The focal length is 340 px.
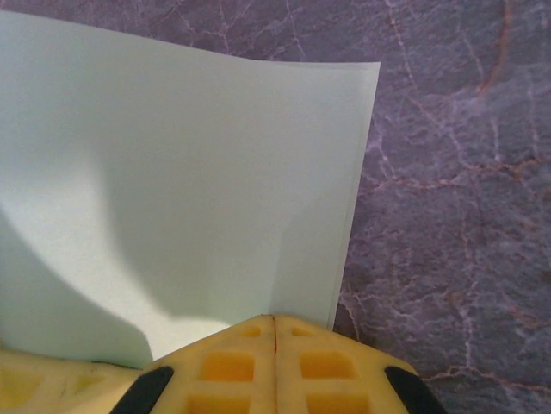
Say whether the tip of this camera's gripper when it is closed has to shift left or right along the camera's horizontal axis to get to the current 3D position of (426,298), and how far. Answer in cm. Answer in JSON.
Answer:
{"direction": "right", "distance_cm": 3.1}

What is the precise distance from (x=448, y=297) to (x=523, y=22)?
54mm

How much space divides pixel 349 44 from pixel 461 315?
64 millimetres

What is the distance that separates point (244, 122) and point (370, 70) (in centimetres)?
3.5

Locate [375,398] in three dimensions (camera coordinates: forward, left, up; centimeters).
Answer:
(5.5, -1.6, -3.2)

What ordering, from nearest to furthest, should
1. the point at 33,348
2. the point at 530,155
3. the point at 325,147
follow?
the point at 530,155 < the point at 325,147 < the point at 33,348

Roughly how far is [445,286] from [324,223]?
30 millimetres

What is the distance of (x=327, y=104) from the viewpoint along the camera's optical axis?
81mm

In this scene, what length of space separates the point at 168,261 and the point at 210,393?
5.3 cm

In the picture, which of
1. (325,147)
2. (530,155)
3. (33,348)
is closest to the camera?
(530,155)

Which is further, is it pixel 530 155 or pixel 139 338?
pixel 139 338

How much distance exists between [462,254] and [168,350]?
9.0 centimetres

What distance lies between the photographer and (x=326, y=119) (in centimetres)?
8.1

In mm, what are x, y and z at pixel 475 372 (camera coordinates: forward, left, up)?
(68, -40, -34)

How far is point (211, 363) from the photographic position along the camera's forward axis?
0.070 metres

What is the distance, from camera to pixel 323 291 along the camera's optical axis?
0.277ft

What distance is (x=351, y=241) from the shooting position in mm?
81

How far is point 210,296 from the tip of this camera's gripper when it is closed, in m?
0.023

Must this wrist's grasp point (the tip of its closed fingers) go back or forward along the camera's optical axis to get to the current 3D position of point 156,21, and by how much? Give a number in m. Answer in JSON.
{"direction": "forward", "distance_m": 0.022}

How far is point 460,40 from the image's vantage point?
0.216 feet

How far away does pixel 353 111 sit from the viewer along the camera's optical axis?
78 mm

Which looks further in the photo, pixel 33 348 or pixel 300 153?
pixel 33 348

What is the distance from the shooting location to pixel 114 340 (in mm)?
109

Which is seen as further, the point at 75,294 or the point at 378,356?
the point at 75,294

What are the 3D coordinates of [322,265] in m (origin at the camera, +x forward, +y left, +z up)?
(0.084, -0.011, -0.015)

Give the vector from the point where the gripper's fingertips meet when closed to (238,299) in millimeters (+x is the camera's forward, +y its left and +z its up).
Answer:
(2, 12, 8)

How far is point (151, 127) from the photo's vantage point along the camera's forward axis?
10.6 cm
